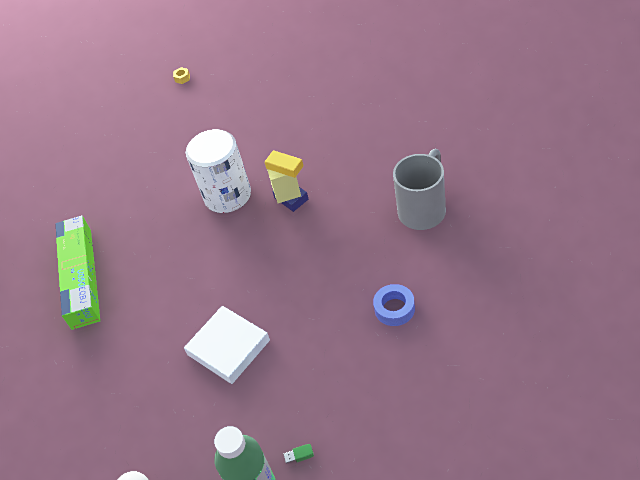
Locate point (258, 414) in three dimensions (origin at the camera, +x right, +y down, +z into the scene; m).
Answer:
(-0.077, 0.218, 1.050)

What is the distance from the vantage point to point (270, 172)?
1.209 m

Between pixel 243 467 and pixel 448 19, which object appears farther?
pixel 448 19

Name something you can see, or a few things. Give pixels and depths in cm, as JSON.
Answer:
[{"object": "plug", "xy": [299, 454], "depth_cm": 99.9}]

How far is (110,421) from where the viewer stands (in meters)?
1.076

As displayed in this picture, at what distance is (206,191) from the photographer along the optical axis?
4.040 ft

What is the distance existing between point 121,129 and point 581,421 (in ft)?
2.863

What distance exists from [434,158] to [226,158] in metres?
0.291

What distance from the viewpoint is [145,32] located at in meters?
1.581

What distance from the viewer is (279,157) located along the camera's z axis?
1203 millimetres

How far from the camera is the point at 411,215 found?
1172mm

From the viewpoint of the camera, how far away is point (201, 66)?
149.3 centimetres

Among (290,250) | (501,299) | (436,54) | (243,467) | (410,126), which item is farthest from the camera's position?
(436,54)

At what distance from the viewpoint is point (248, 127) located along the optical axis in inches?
54.22

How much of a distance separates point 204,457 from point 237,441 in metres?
0.169

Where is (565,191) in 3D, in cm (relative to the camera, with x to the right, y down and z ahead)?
(34.9, -6.9, 119.6)

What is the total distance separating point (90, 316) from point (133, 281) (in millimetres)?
83

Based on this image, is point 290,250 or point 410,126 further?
point 410,126
